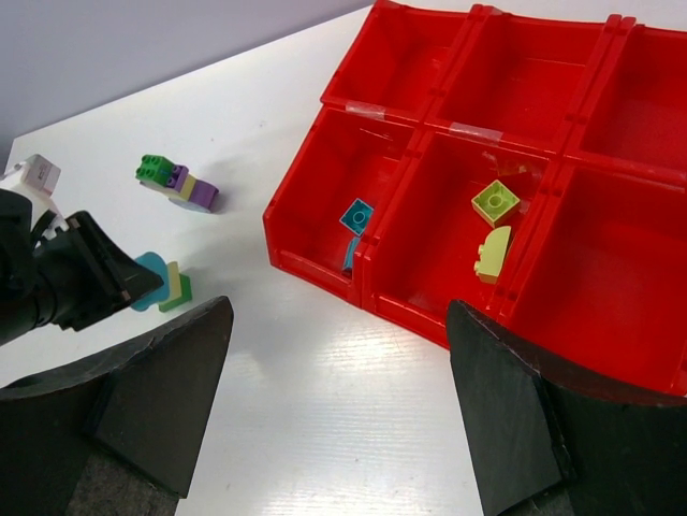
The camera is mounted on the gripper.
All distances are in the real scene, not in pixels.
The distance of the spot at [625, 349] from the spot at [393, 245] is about 8.1 in.
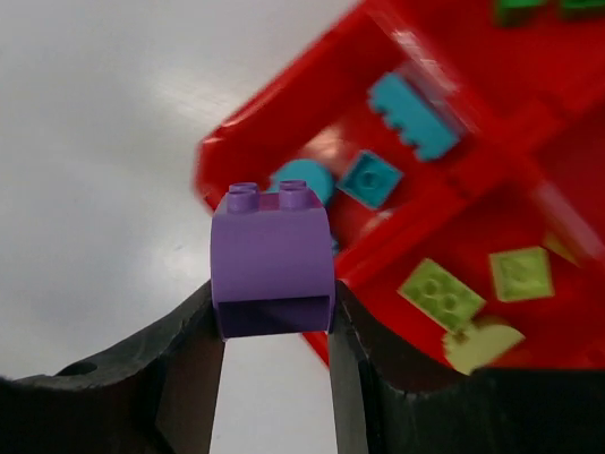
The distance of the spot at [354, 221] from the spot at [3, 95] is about 13.7 in.
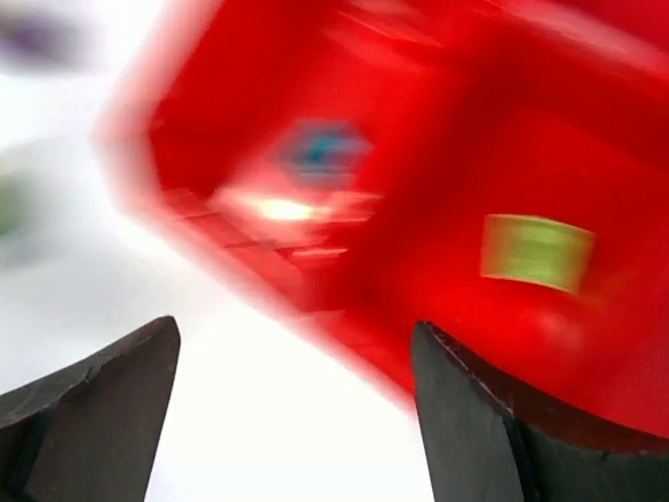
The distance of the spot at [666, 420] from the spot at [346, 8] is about 11.4 in.
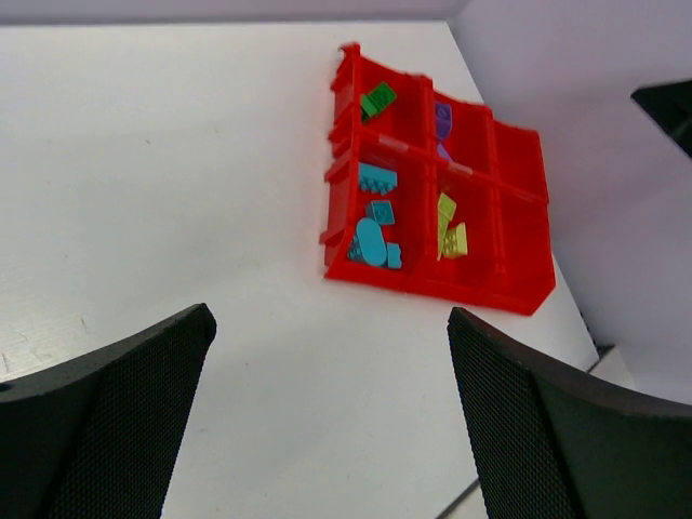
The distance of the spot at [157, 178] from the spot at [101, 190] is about 2.3 in.
